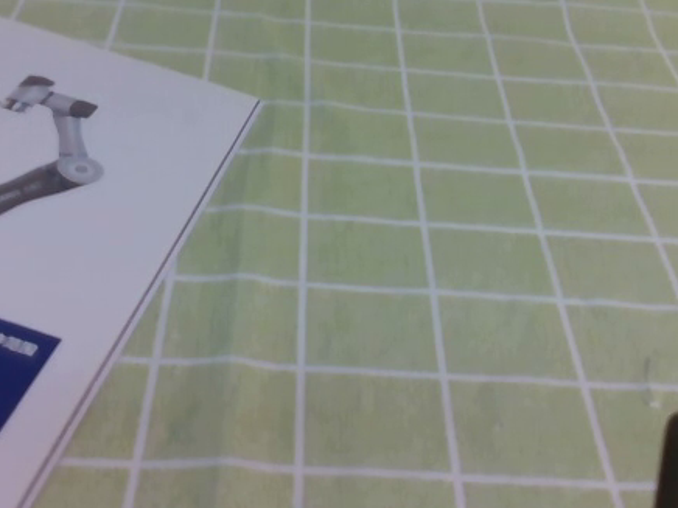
Operator: How far does point (594, 126) lie from the point of view of this shot?
Robot: around 44.4 cm
Operator: How far does point (263, 412) lie from the point of view of this shot?
Robot: around 29.7 cm
Operator: How far does point (552, 285) lie from the point of view of this shot?
Robot: around 35.8 cm
Operator: How far does point (629, 153) lie from the point of view of this shot?
Robot: around 43.1 cm
Operator: How far does point (652, 148) lie from the point of view of this shot?
Robot: around 43.7 cm
